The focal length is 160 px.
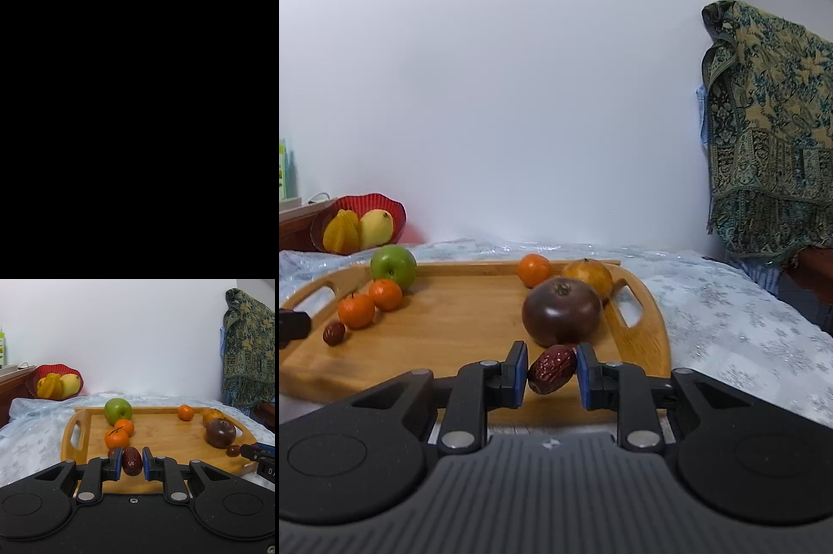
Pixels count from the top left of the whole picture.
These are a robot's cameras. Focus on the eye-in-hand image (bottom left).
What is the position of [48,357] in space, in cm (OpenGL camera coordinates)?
(-39.7, 26.3, -59.1)

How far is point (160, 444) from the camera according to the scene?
0.282m

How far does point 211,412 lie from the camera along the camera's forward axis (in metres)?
0.339

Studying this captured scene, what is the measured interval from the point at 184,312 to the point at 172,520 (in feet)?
2.607

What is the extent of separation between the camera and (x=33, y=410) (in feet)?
1.193

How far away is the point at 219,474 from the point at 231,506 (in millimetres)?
32

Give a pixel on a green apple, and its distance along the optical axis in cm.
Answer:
(118, 410), 30.7 cm

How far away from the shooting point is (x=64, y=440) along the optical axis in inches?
8.48

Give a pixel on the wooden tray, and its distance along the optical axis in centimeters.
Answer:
(161,440), 29.7 centimeters

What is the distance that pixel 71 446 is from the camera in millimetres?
214

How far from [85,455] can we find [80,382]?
1.130ft

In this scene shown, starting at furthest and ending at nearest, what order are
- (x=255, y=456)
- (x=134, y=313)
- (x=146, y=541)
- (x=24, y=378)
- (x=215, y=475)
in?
(x=134, y=313) → (x=24, y=378) → (x=255, y=456) → (x=215, y=475) → (x=146, y=541)

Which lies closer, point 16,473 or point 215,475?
point 215,475

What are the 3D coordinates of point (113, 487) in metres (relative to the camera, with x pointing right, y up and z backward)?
(-0.029, -0.085, -0.175)

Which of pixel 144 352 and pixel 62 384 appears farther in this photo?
pixel 144 352

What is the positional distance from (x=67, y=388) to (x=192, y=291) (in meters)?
0.730

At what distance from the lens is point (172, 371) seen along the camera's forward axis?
716 millimetres

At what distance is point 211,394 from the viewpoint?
2.620ft

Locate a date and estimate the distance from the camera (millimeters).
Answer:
[132,461], 138 millimeters

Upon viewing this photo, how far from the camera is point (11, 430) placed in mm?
286
